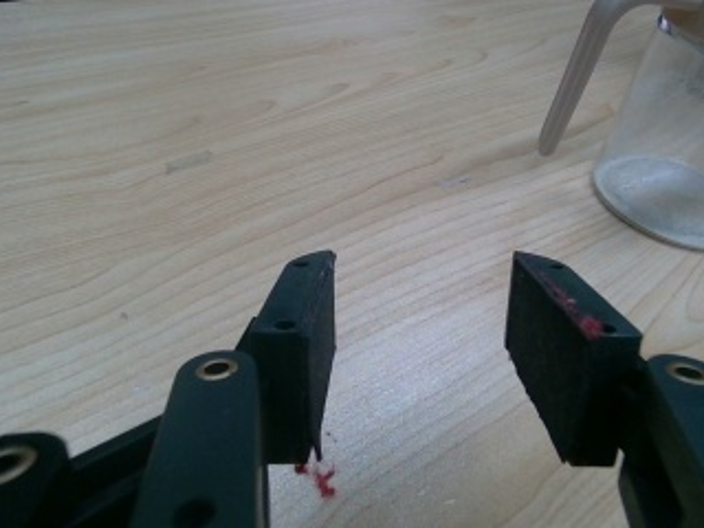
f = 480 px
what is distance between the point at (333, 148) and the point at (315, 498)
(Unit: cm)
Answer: approx 16.8 centimetres
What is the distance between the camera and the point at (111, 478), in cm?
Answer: The depth is 6.2 centimetres.
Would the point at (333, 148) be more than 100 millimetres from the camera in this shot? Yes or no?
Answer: yes
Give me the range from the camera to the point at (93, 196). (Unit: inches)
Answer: 8.2 inches from the camera.
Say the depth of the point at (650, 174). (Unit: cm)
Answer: Maybe 18.8 centimetres.
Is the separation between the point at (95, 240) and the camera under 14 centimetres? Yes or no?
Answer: no
